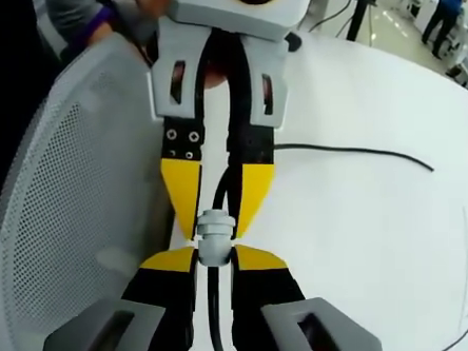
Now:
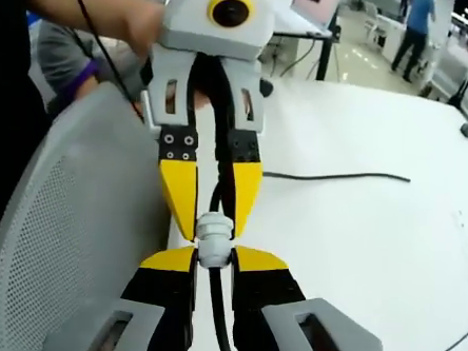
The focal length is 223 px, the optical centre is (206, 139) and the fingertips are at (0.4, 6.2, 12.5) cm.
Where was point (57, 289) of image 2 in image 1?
[65, 255]
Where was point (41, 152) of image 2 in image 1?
[43, 114]
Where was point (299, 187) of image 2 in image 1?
[319, 158]
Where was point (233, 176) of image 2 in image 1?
[241, 176]
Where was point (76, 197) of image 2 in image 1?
[83, 158]
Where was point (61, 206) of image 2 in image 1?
[67, 168]
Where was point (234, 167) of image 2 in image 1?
[243, 167]
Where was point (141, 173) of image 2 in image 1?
[153, 129]
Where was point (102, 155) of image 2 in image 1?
[110, 111]
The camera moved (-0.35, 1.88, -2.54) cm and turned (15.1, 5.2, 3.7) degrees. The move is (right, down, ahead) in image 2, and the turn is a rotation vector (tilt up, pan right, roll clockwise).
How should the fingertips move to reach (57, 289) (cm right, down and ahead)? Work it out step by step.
Match in image 1: (65, 255)
Lens distortion: too large to triangulate
Depth by eye ~ 14.6 cm
Right of the camera ~ -14.8 cm
Down from the camera ~ 15.0 cm
Offset = (right, down, depth) - fingertips = (-14.8, 15.0, 14.6) - (0.4, 6.2, 12.5) = (-15.2, 8.8, 2.1) cm
Between the fingers? no
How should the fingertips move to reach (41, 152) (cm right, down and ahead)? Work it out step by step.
Match in image 1: (43, 114)
Lens distortion: too large to triangulate
Depth by eye ~ 18.6 cm
Right of the camera ~ -17.2 cm
Down from the camera ~ 1.4 cm
Offset = (right, down, depth) - fingertips = (-17.2, 1.4, 18.6) - (0.4, 6.2, 12.5) = (-17.6, -4.8, 6.1) cm
Between the fingers? no
